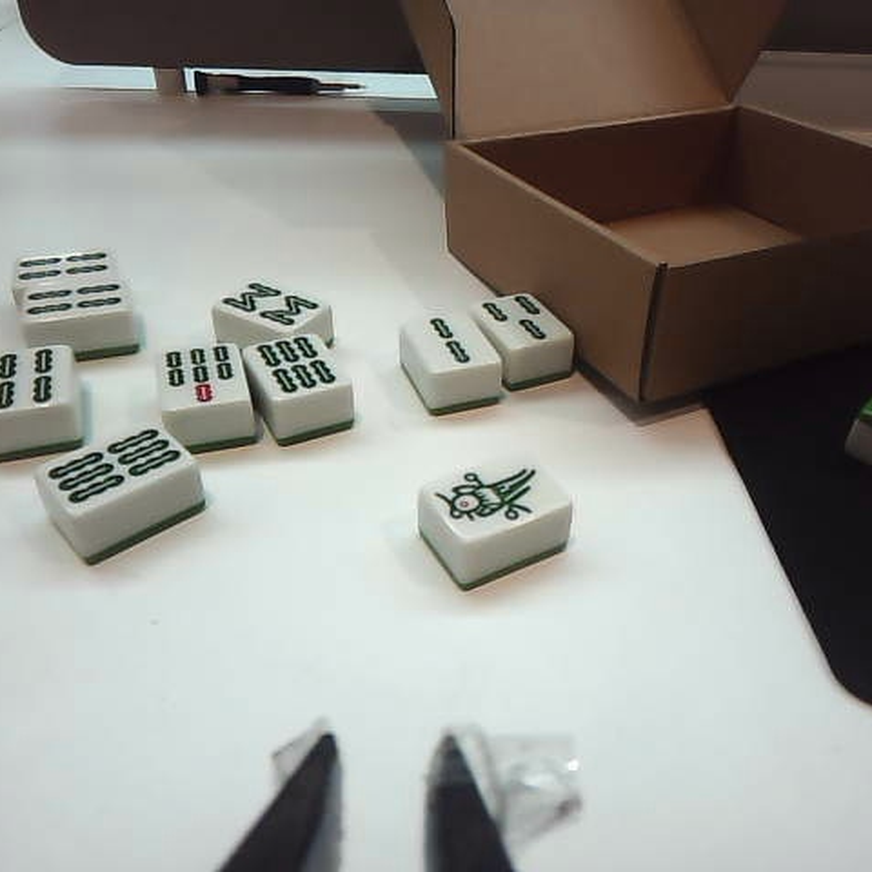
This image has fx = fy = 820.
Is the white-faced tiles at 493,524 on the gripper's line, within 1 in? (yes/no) no
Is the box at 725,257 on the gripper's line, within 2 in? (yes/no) no
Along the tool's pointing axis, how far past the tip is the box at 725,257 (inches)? 9.3
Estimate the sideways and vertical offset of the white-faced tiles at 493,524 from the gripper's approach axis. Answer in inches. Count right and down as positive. 0.6, 2.8
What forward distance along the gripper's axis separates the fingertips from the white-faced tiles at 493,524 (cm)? 15.0
